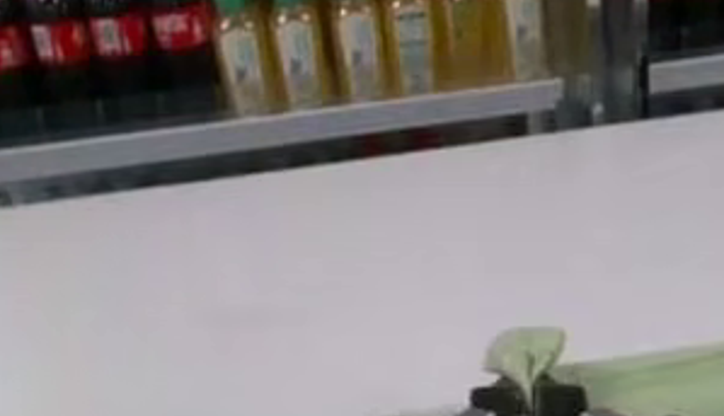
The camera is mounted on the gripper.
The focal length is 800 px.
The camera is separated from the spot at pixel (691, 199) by 43.2 cm.
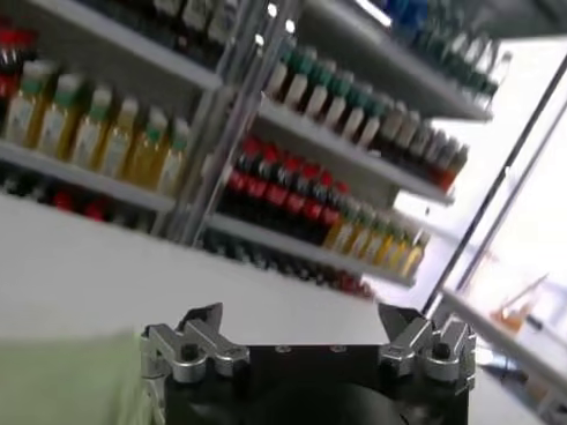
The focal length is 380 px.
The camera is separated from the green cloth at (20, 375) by 27.3 cm.
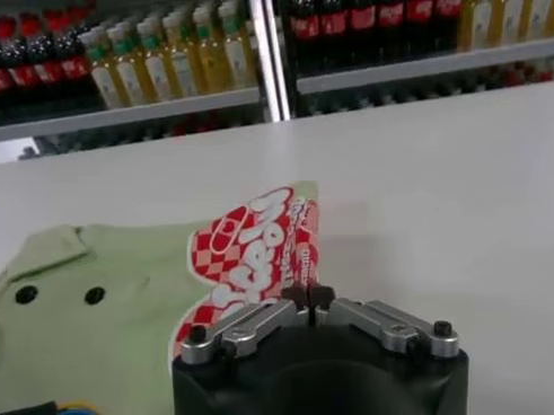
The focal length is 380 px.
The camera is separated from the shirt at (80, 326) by 28.8 cm.
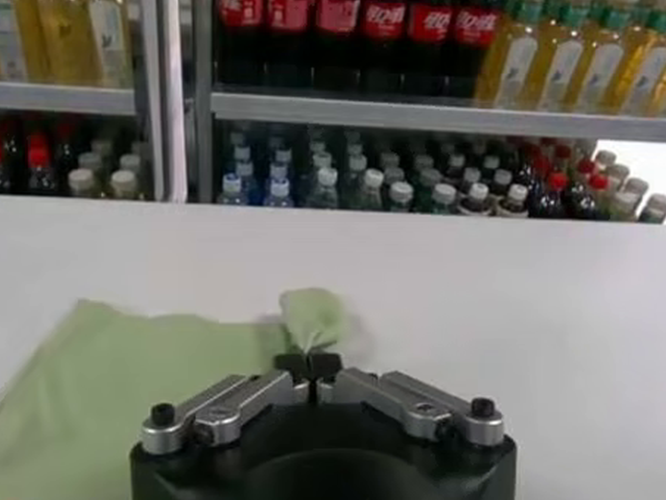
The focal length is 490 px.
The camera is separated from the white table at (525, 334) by 26.0 cm.
